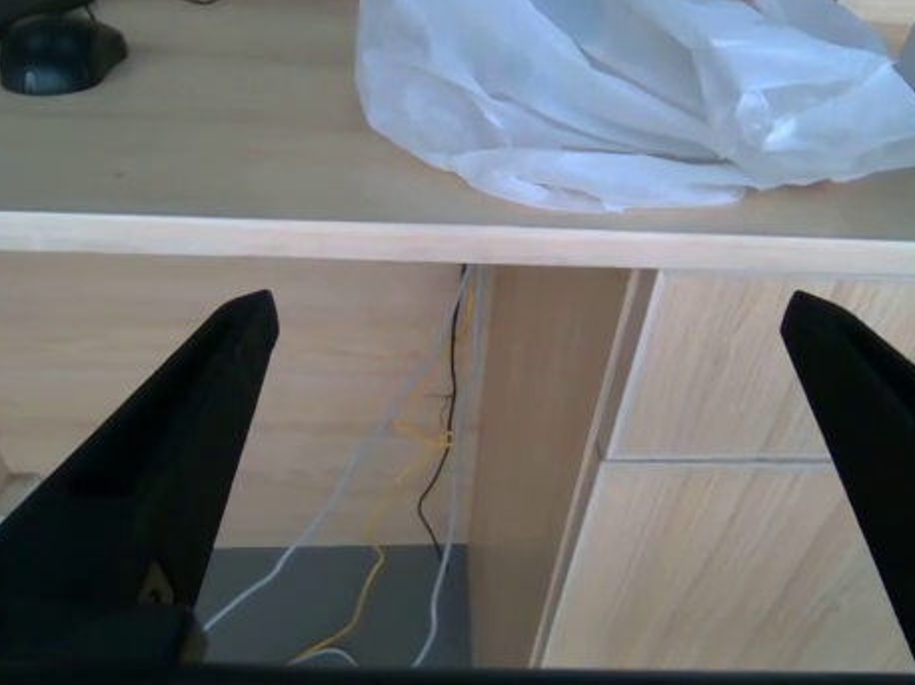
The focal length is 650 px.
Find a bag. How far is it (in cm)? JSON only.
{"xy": [604, 86], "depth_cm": 27.1}
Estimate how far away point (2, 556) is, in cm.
6.8
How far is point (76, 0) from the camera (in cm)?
49.3
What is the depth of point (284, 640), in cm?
102.5
